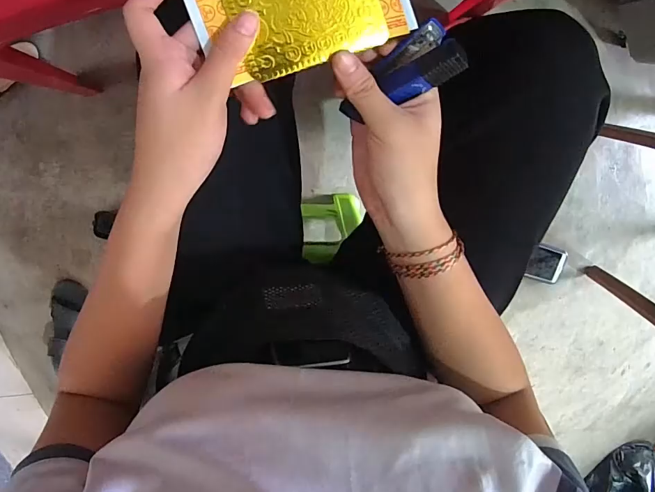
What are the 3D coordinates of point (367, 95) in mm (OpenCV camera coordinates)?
(27, -94, 260)

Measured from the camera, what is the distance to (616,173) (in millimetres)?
879

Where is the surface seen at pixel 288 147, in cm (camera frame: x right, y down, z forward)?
(-3.4, -8.7, 37.2)

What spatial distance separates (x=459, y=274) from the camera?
0.305 metres

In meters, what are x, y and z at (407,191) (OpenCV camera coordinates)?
(0.052, -0.035, 0.277)

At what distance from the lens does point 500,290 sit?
1.256 feet

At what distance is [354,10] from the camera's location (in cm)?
23.9

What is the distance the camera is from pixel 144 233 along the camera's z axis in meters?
0.240

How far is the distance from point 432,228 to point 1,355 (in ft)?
3.424

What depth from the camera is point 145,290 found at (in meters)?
0.264

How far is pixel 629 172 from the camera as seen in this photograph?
0.887 m

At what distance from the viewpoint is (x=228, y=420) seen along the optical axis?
0.207m

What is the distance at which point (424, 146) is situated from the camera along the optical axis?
0.885 feet
